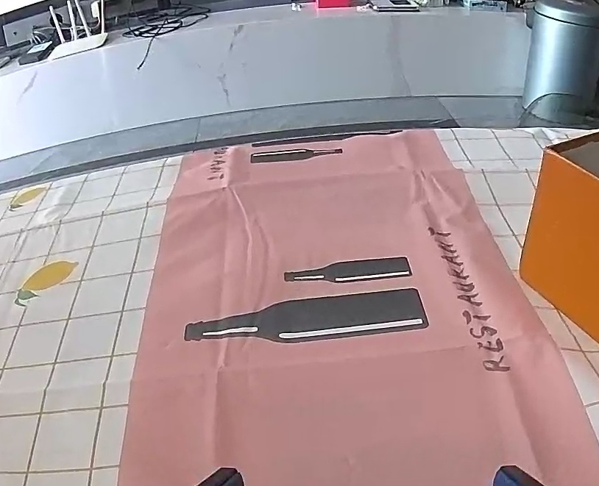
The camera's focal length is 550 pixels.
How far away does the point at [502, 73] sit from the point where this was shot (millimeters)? 1770 millimeters
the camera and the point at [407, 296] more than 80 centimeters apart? no
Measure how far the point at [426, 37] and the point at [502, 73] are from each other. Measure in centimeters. 30.5 centimeters
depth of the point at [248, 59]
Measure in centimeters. 170.0 centimeters
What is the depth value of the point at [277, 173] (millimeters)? 571 millimeters
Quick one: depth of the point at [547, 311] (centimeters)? 38.2 centimeters
